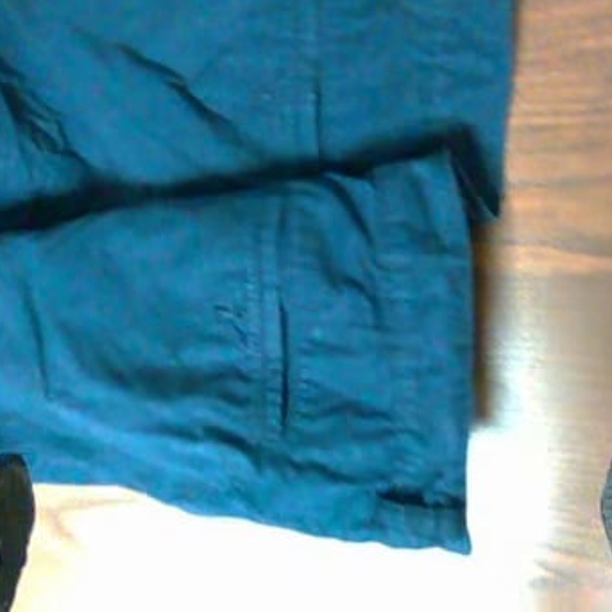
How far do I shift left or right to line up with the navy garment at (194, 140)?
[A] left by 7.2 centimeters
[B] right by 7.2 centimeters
[A]
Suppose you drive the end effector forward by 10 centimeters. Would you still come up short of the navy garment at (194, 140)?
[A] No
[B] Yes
[B]
